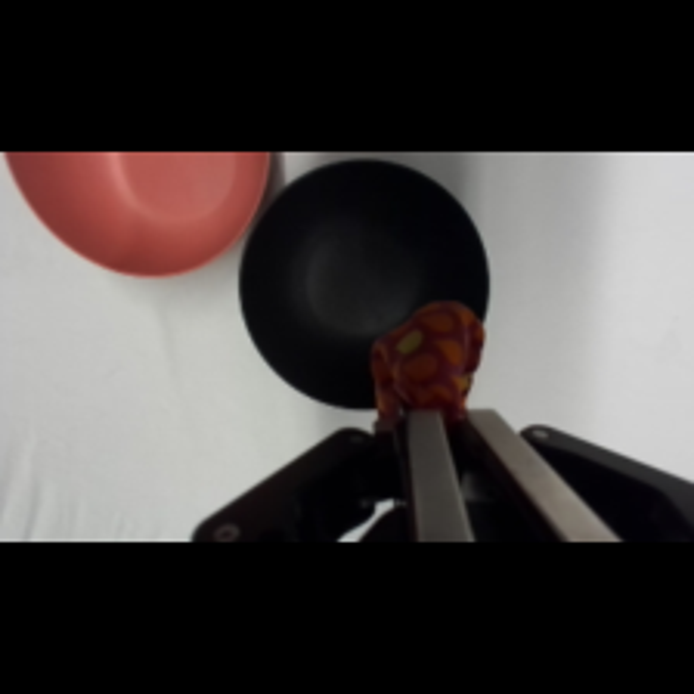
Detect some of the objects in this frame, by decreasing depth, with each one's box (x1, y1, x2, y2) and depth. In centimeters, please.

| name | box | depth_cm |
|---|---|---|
| black bowl | [242, 161, 490, 409] | 31.0 |
| red bowl | [6, 152, 270, 276] | 30.3 |

